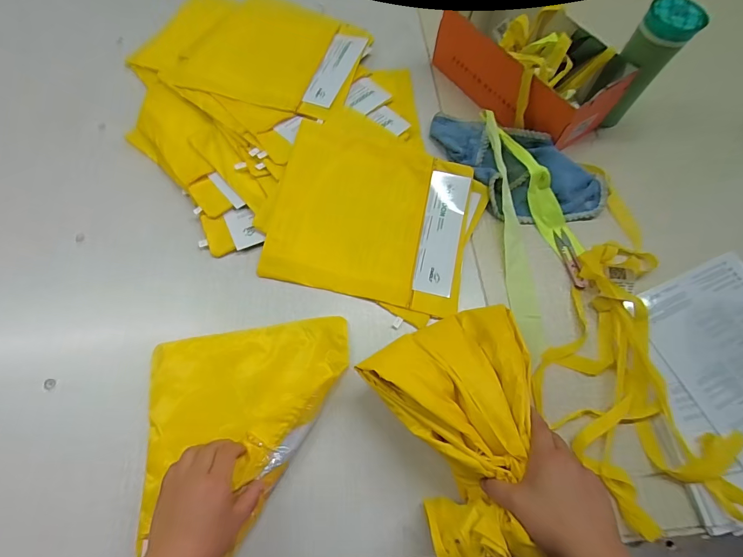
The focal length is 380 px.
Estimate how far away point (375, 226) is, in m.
0.557
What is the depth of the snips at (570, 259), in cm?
57.7
